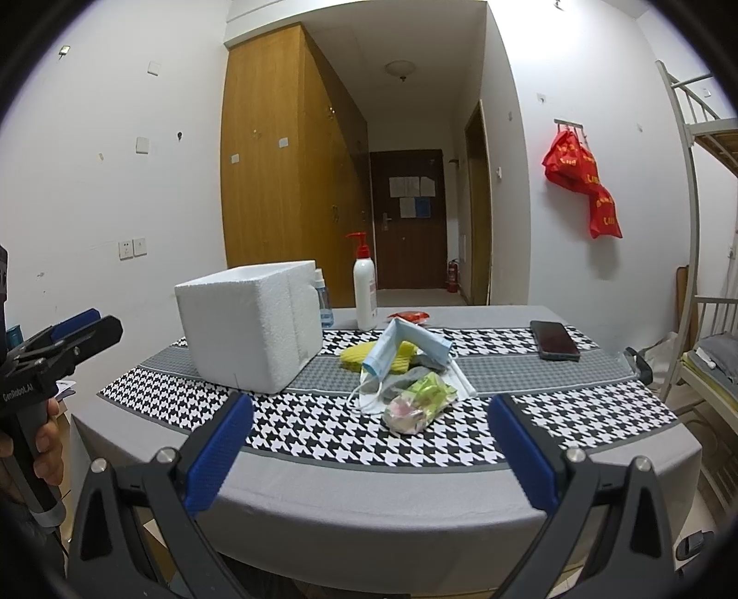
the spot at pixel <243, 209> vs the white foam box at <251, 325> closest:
The white foam box at <251, 325>.
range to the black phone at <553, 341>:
43.3 centimeters.
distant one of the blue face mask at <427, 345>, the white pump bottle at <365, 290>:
The white pump bottle.
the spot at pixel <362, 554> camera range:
17.6 centimeters.
